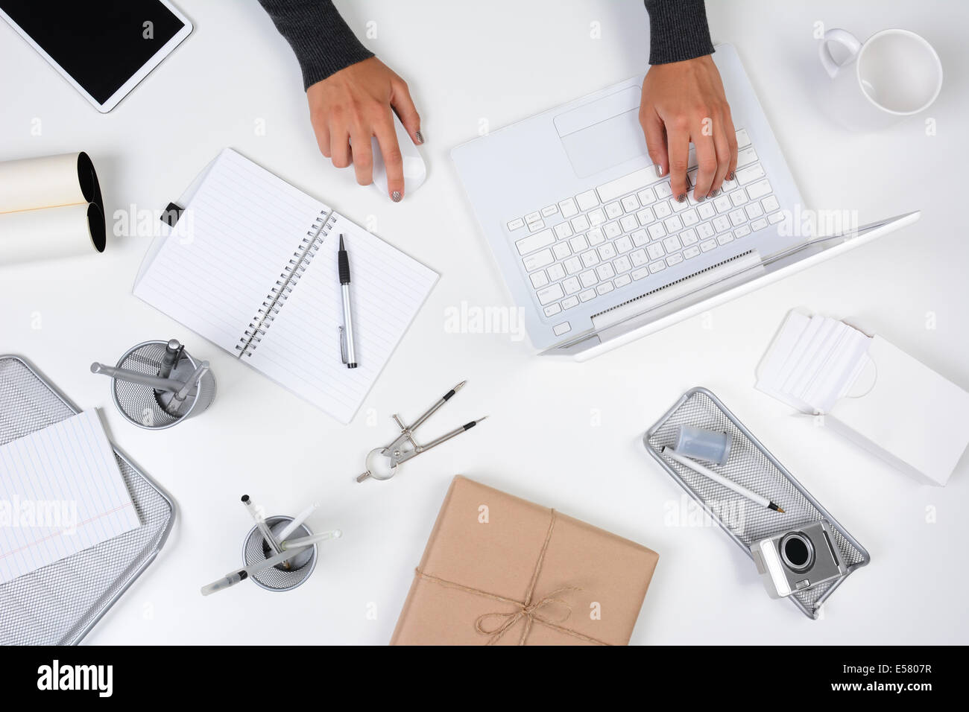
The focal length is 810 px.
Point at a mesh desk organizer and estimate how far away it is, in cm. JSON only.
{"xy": [753, 479], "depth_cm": 85.6}
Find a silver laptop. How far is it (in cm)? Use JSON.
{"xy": [633, 223], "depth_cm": 84.3}
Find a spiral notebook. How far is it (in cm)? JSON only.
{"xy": [282, 282], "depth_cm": 83.0}
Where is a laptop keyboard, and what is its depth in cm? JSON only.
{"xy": [635, 231], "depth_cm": 84.2}
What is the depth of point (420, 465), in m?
0.83
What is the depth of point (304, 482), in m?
0.82
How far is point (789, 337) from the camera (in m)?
0.86
